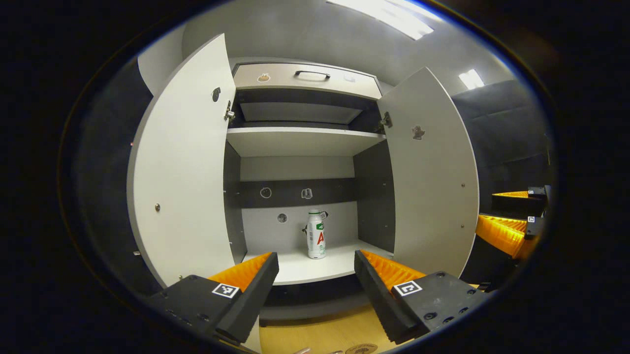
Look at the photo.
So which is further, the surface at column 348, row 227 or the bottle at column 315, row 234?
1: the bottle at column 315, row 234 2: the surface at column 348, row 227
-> 2
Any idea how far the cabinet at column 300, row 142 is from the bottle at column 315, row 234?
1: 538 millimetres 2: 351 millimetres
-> 2
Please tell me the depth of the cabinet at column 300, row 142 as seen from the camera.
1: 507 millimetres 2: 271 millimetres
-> 1
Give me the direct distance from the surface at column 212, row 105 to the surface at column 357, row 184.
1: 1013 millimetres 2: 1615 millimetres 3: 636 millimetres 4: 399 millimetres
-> 3
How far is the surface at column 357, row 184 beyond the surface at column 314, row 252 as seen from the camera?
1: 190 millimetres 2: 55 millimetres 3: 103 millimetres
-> 1
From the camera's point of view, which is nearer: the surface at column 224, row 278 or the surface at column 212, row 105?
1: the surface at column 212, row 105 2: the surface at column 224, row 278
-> 2
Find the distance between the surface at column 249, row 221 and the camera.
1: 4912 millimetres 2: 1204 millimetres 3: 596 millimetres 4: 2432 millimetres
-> 3
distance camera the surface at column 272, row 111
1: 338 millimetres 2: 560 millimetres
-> 2
